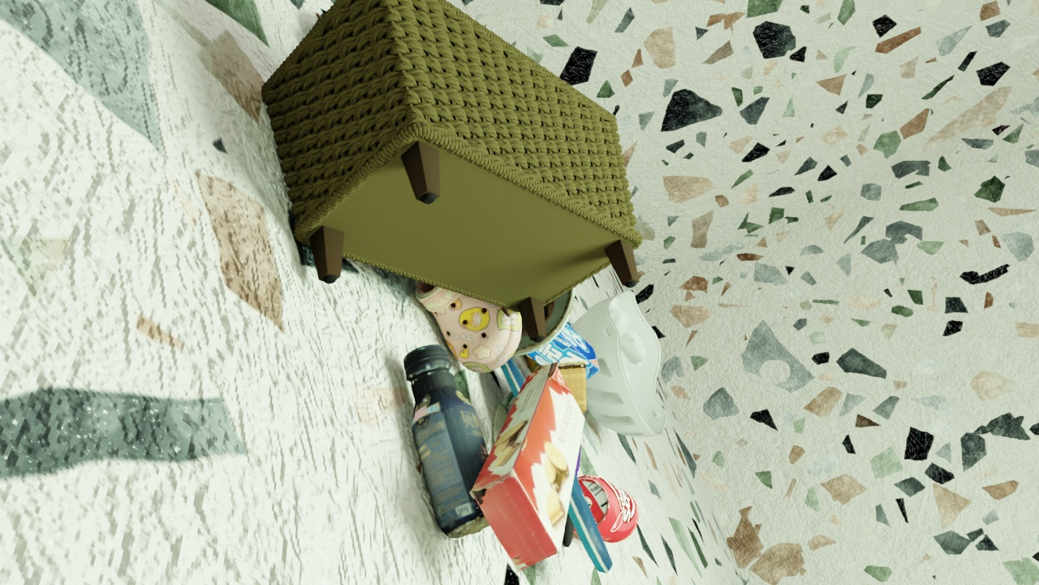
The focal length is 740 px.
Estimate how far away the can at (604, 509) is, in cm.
96.2
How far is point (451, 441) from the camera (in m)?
0.60
